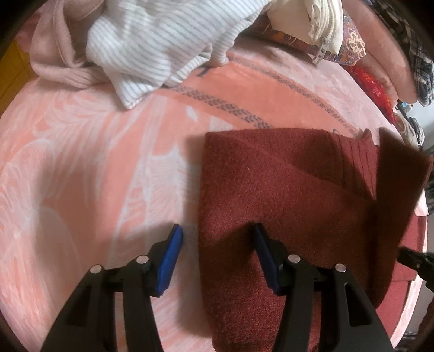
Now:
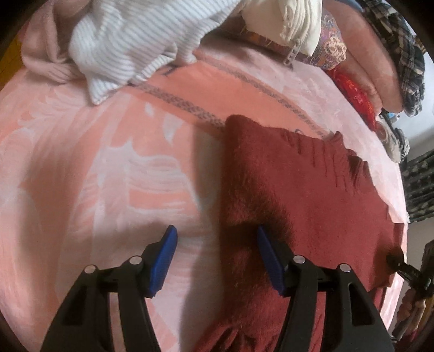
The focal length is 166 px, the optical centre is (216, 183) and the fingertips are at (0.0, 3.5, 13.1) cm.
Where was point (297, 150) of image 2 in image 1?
[339, 152]
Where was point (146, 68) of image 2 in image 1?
[182, 69]
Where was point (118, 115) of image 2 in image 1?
[156, 120]
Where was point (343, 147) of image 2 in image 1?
[373, 144]
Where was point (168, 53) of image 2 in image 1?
[203, 52]
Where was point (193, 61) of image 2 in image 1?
[226, 61]
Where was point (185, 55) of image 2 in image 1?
[220, 55]
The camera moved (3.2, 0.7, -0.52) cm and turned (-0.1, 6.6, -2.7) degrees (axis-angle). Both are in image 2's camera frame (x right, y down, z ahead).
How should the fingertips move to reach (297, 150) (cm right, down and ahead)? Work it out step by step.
Match in image 1: (339, 152)
Lens distortion: too large to triangulate
Depth by eye ≈ 16.5 cm
Right of the camera ≈ 8.9 cm
Down from the camera ≈ -3.6 cm
From the fingertips = (right, down, depth) - fingertips = (8.9, -3.6, 16.5) - (0.0, 3.5, 13.1) = (8.9, -7.1, 3.4) cm
Between the fingers? no
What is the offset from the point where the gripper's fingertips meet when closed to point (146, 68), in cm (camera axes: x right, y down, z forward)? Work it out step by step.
Match in image 1: (182, 69)
Lens distortion: too large to triangulate
Depth by eye ≈ 14.0 cm
Right of the camera ≈ -7.8 cm
Down from the camera ≈ -12.8 cm
From the fingertips = (right, down, depth) - fingertips = (-7.8, -12.8, 14.0) - (0.0, 3.5, 13.1) = (-7.8, -16.3, 0.9) cm
Between the fingers? no
